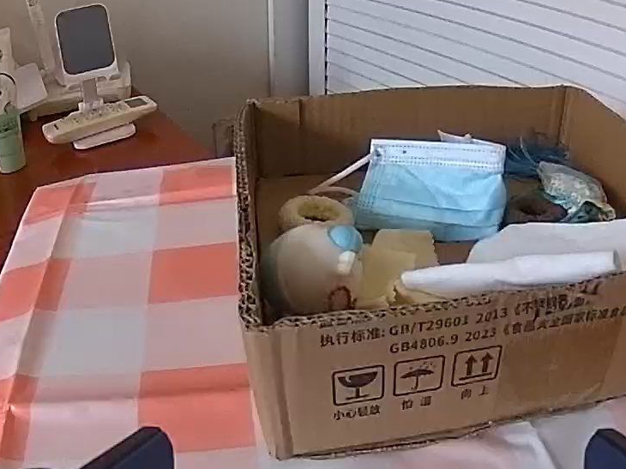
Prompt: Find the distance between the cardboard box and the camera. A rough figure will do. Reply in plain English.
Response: From the viewpoint of this photo, the cardboard box is 25 cm away.

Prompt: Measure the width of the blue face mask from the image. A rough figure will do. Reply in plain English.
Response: The width across the blue face mask works out to 5 cm.

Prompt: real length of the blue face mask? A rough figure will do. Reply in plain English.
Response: The span of the blue face mask along its longest direction is 9 cm.

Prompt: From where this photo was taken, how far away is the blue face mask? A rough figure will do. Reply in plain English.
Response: The blue face mask is at a depth of 37 cm.

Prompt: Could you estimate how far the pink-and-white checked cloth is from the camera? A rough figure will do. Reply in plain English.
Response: The depth of the pink-and-white checked cloth is 34 cm.

